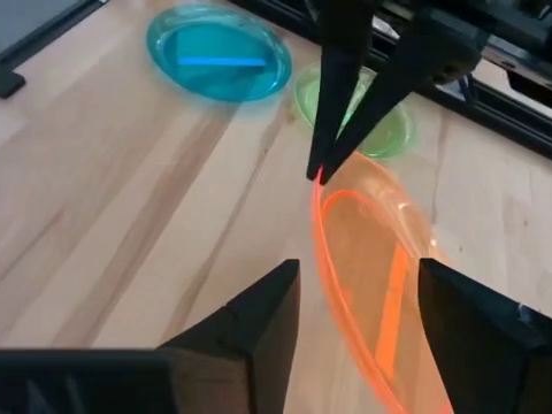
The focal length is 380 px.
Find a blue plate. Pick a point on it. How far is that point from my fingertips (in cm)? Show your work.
Where the fingertips would meet: pixel (357, 273), depth ≈ 10.9 cm
Blue plate: pixel (216, 51), depth ≈ 41.6 cm
Forward = object depth − fingertip depth = 41.6 − 10.9 = 30.7 cm
Right of the fingertips ≈ -12.7 cm
Down from the fingertips ≈ -19.5 cm
Straight-line distance = √(forward² + right² + down²) = √(30.7² + (-12.7)² + (-19.5)²) = 38.5 cm
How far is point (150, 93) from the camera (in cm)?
35.8
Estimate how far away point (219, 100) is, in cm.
38.2
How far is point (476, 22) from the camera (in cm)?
14.3
